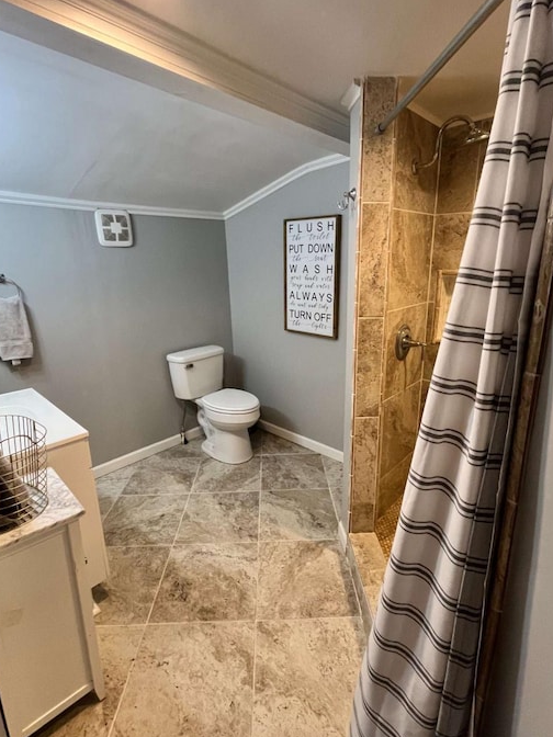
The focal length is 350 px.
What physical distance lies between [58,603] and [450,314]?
1.34m

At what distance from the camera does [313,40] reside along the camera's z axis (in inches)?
40.6

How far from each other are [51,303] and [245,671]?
2.09 meters

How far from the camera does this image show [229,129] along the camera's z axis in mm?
1665

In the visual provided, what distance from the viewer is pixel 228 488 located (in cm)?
235

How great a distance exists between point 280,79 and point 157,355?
1906 millimetres

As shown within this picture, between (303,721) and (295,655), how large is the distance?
20 centimetres

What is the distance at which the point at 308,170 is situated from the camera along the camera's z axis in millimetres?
2186

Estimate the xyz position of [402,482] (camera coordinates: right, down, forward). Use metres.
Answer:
(0.70, 0.63, 1.97)

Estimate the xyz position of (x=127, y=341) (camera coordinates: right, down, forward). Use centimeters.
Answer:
(-103, -19, 248)

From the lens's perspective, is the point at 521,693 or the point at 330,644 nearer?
the point at 521,693

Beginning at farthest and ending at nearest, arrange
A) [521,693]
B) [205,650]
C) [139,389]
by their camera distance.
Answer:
1. [139,389]
2. [205,650]
3. [521,693]

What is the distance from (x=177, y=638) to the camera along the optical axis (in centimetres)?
144

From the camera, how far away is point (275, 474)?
2.49m

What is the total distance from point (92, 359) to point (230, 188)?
1.46 metres

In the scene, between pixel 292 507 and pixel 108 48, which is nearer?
pixel 108 48

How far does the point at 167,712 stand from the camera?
1212 mm

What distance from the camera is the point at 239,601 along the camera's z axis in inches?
62.2

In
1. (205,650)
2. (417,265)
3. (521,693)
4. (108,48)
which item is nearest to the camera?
(521,693)

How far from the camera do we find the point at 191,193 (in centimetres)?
231

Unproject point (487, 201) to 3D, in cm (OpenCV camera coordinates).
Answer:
(34, -27, 55)

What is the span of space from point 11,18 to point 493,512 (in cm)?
146
